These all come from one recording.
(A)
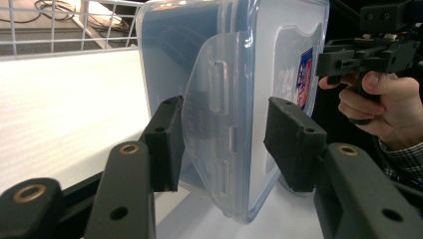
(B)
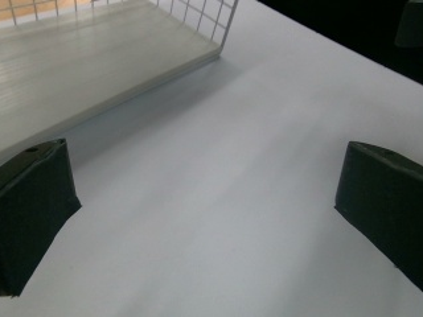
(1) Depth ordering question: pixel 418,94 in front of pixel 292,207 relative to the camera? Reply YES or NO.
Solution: NO
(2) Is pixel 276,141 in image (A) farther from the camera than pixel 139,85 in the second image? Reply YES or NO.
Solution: NO
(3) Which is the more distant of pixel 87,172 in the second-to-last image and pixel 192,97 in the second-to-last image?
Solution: Pixel 87,172 in the second-to-last image
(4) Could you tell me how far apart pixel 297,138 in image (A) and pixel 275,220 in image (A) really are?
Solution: 415mm
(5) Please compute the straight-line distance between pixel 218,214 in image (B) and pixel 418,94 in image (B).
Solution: 406mm
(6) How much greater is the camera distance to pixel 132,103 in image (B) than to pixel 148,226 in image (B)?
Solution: 77mm
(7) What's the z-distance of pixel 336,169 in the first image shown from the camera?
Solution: 66mm
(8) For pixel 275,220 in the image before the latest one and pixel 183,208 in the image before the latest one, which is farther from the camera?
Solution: Pixel 275,220 in the image before the latest one
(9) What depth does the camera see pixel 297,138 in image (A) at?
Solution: 82mm
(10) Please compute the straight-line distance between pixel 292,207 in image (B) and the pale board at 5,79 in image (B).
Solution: 280mm
